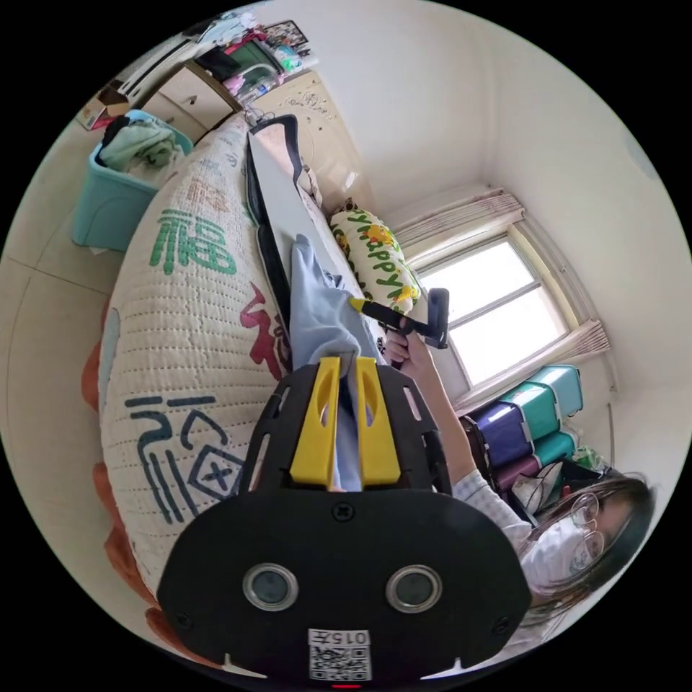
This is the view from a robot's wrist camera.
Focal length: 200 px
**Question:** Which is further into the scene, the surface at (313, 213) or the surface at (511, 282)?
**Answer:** the surface at (511, 282)

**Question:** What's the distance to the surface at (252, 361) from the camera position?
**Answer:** 17.8 cm

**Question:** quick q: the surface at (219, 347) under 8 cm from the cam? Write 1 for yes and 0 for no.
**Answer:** 0

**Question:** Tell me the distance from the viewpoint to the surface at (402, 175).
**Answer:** 181.0 cm

